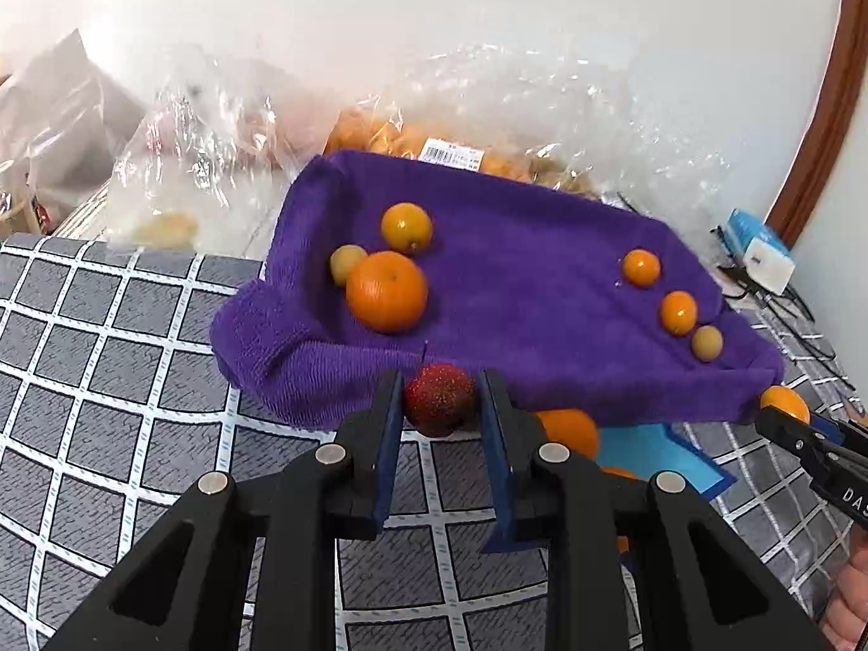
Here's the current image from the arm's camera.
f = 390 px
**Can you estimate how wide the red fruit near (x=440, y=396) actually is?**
Approximately 2 cm

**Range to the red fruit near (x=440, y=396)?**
Approximately 11 cm

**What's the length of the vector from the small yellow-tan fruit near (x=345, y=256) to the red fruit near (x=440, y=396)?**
Approximately 12 cm

